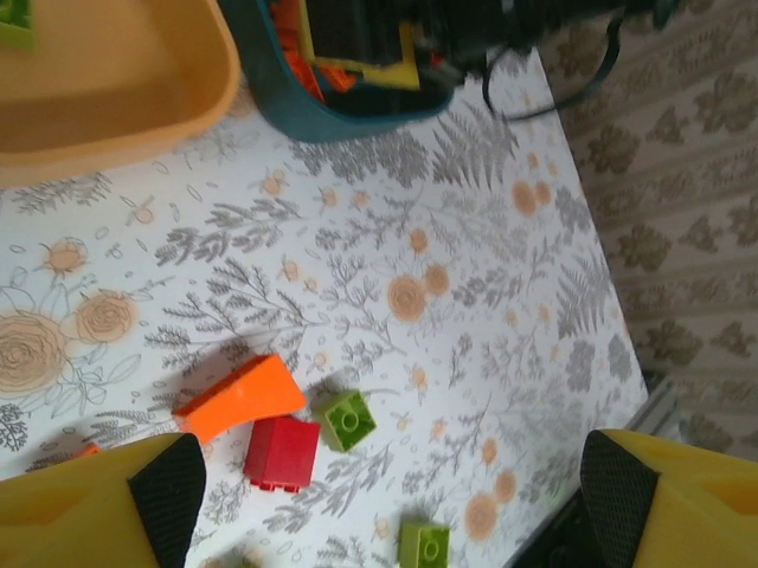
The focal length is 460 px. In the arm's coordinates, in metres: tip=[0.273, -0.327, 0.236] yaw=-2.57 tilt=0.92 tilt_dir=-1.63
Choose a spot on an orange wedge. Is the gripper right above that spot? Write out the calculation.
Orange wedge: pixel (241, 401)
Spot straight below the gripper: (159, 420)
Gap right in the image ≈ 0.036 m
Gap up in the image ≈ 0.010 m
Image right, in the arm's axes = (cos(yaw), sin(yaw)) = (cos(-2.57), sin(-2.57)) = (-0.841, -0.541)
Image up, in the arm's axes = (-sin(yaw), cos(yaw)) = (0.541, -0.841)
Move = gap right * image right + gap up * image up = 0.036 * (-0.841, -0.541) + 0.010 * (0.541, -0.841) = (-0.025, -0.028) m
New position = tip + move = (0.273, -0.327) + (-0.025, -0.028) = (0.248, -0.355) m
Length of the move = sqrt((-0.025)^2 + (-0.028)^2) = 0.038 m
Lined up (within 0.02 m)? 0.038 >= 0.02, so no
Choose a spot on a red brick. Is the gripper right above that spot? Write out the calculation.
Red brick: pixel (283, 451)
Spot straight below the gripper: (159, 420)
Gap right in the image ≈ 0.064 m
Gap up in the image ≈ -0.020 m
Image right, in the arm's axes = (cos(yaw), sin(yaw)) = (cos(-2.57), sin(-2.57)) = (-0.841, -0.541)
Image up, in the arm's axes = (-sin(yaw), cos(yaw)) = (0.541, -0.841)
Move = gap right * image right + gap up * image up = 0.064 * (-0.841, -0.541) + (-0.020) * (0.541, -0.841) = (-0.065, -0.018) m
New position = tip + move = (0.273, -0.327) + (-0.065, -0.018) = (0.208, -0.345) m
Length of the move = sqrt((-0.065)^2 + (-0.018)^2) = 0.067 m
Lined up (within 0.02 m)? 0.067 >= 0.02, so no
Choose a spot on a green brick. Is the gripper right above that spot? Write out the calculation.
Green brick: pixel (347, 419)
Spot straight below the gripper: (159, 420)
Gap right in the image ≈ 0.119 m
Gap up in the image ≈ -0.004 m
Image right, in the arm's axes = (cos(yaw), sin(yaw)) = (cos(-2.57), sin(-2.57)) = (-0.841, -0.541)
Image up, in the arm's axes = (-sin(yaw), cos(yaw)) = (0.541, -0.841)
Move = gap right * image right + gap up * image up = 0.119 * (-0.841, -0.541) + (-0.004) * (0.541, -0.841) = (-0.102, -0.061) m
New position = tip + move = (0.273, -0.327) + (-0.102, -0.061) = (0.171, -0.388) m
Length of the move = sqrt((-0.102)^2 + (-0.061)^2) = 0.119 m
Lined up (within 0.02 m)? 0.119 >= 0.02, so no
